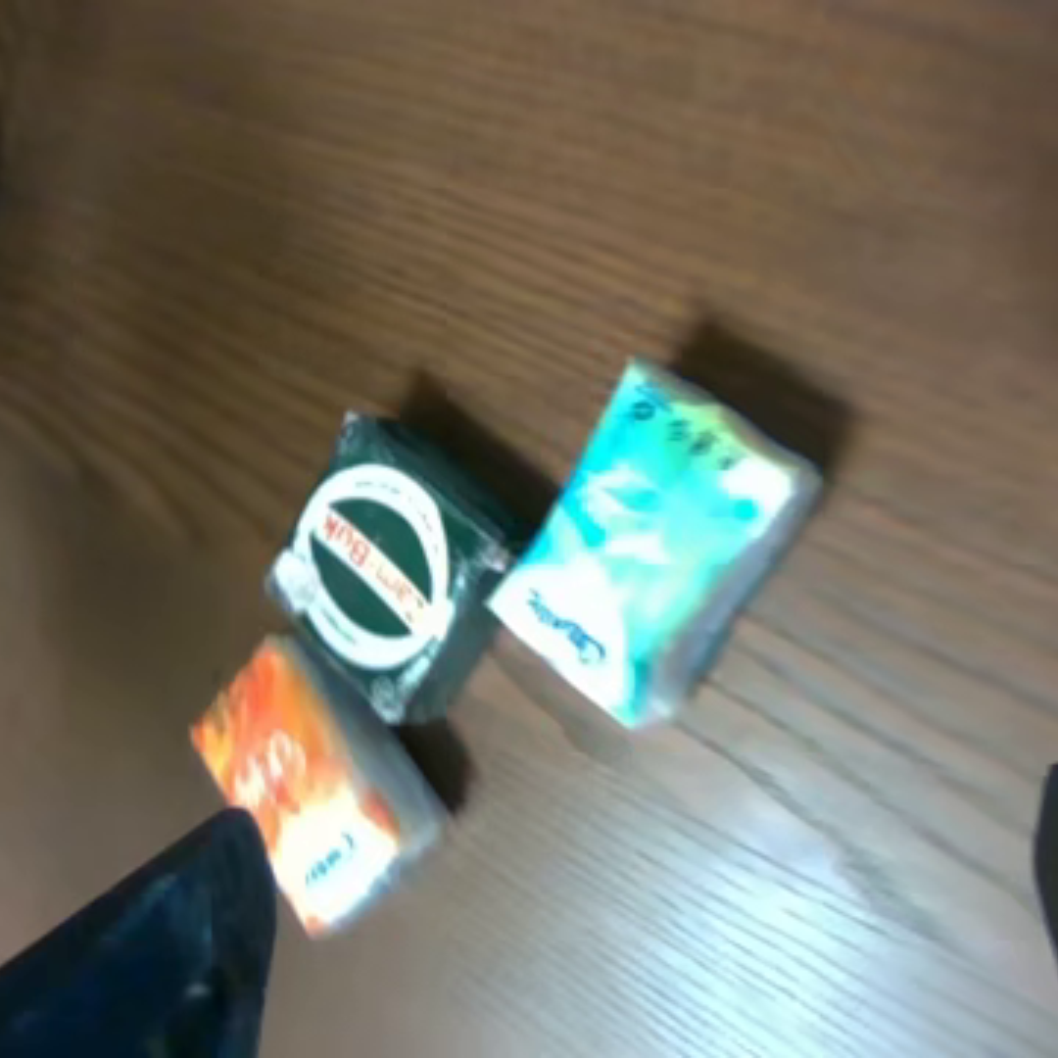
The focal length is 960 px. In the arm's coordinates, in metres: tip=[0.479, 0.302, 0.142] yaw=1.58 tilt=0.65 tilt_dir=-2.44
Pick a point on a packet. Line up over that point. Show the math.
Packet: at (683, 504)
Going straight down, the gripper lands at: (897, 703)
Error right in the image ~ -0.040 m
Error up in the image ~ 0.045 m
Image right, in the arm's axes = (cos(yaw), sin(yaw)) = (cos(1.58), sin(1.58)) = (-0.009, 1.000)
Image up, in the arm's axes = (-sin(yaw), cos(yaw)) = (-1.000, -0.009)
Move = error right * image right + error up * image up = -0.040 * (-0.009, 1.000) + 0.045 * (-1.000, -0.009) = (-0.045, -0.040) m
Goal = tip + move = (0.479, 0.302) + (-0.045, -0.040) = (0.434, 0.262) m
Distance to move = sqrt((-0.045)**2 + (-0.040)**2) = 0.060 m
Already lined up (within 0.02 m)? 0.060 >= 0.02, so no
